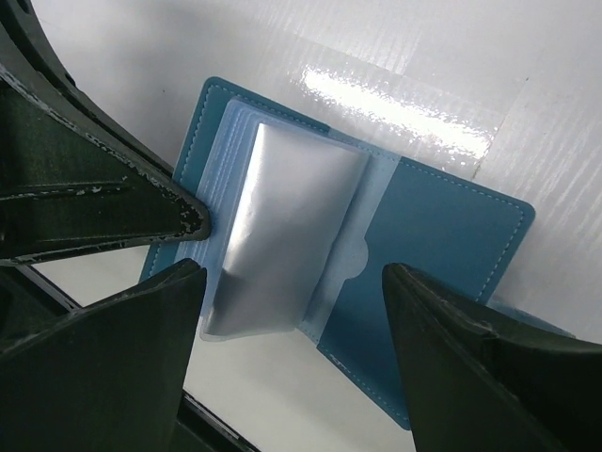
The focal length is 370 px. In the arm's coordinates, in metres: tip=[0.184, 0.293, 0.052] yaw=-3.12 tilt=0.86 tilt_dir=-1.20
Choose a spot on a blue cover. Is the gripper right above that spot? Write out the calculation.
Blue cover: pixel (458, 231)
Where the gripper would land: (302, 264)
Gap right in the image ≈ 0.061 m
Gap up in the image ≈ 0.017 m
Image right, in the arm's axes = (cos(yaw), sin(yaw)) = (cos(-3.12), sin(-3.12)) = (-1.000, -0.022)
Image up, in the arm's axes = (-sin(yaw), cos(yaw)) = (0.022, -1.000)
Move = gap right × image right + gap up × image up = 0.061 × (-1.000, -0.022) + 0.017 × (0.022, -1.000) = (-0.061, -0.018) m
New position = tip + move = (0.184, 0.293) + (-0.061, -0.018) = (0.123, 0.275) m
Length of the move = √((-0.061)² + (-0.018)²) = 0.064 m
Lined up (within 0.02 m)? 0.064 ≥ 0.02, so no
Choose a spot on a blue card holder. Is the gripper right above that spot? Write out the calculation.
Blue card holder: pixel (434, 221)
Where the gripper would land: (302, 264)
Gap right in the image ≈ 0.052 m
Gap up in the image ≈ 0.020 m
Image right, in the arm's axes = (cos(yaw), sin(yaw)) = (cos(-3.12), sin(-3.12)) = (-1.000, -0.022)
Image up, in the arm's axes = (-sin(yaw), cos(yaw)) = (0.022, -1.000)
Move = gap right × image right + gap up × image up = 0.052 × (-1.000, -0.022) + 0.020 × (0.022, -1.000) = (-0.052, -0.021) m
New position = tip + move = (0.184, 0.293) + (-0.052, -0.021) = (0.132, 0.272) m
Length of the move = √((-0.052)² + (-0.021)²) = 0.056 m
Lined up (within 0.02 m)? 0.056 ≥ 0.02, so no
